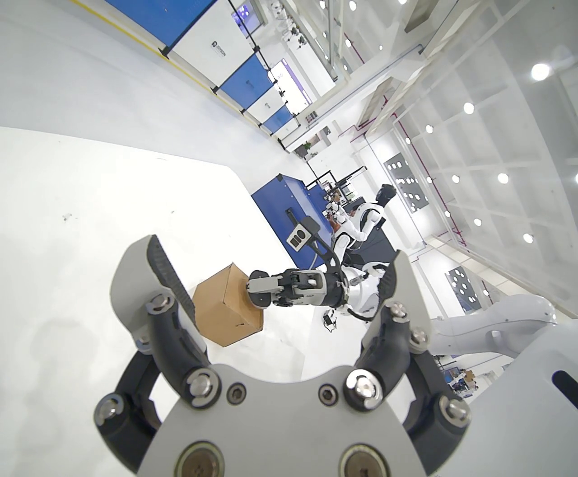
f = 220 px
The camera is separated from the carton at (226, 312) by 0.3 m.
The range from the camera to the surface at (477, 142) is 4.2 m.
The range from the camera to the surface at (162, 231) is 0.4 m.
